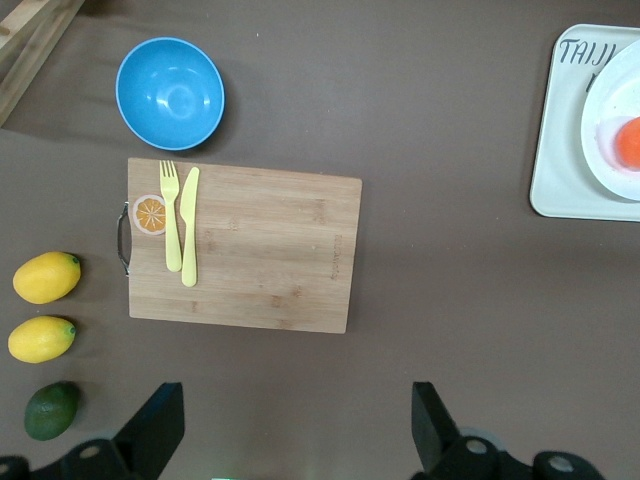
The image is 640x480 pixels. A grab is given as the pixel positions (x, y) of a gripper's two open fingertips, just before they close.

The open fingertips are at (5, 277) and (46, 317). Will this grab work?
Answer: No

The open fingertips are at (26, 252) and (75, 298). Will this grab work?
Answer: Yes

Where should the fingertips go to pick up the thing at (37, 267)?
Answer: [[36, 249], [67, 302]]

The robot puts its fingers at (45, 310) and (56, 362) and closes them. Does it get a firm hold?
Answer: Yes

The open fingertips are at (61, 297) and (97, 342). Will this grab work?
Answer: No

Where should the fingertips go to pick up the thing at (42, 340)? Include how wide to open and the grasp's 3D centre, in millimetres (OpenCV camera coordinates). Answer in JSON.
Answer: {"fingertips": [[26, 313], [66, 359]], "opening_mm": 88, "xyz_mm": [-409, 137, 567]}

